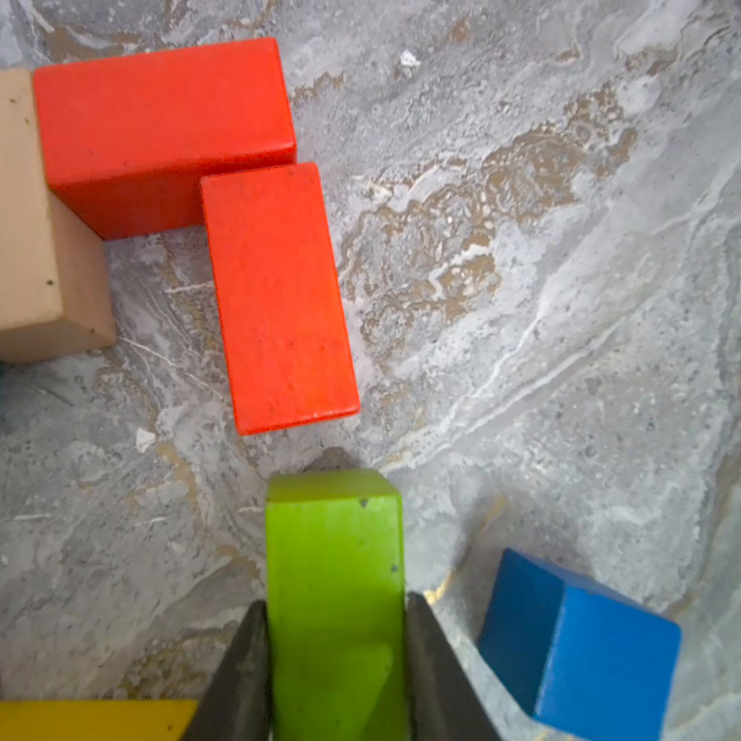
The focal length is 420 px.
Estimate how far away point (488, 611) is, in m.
0.12
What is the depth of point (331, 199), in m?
0.13
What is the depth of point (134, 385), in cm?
11.9
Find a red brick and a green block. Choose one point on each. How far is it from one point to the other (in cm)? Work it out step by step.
Red brick: pixel (277, 296), depth ~ 9.7 cm
Green block: pixel (336, 564), depth ~ 8.8 cm
Difference in the image plane ~ 5.7 cm
Depth difference = 9.7 - 8.8 = 0.9 cm
Distance = sqrt(difference in the image plane**2 + depth difference**2) = sqrt(5.7**2 + 0.9**2) = 5.8 cm
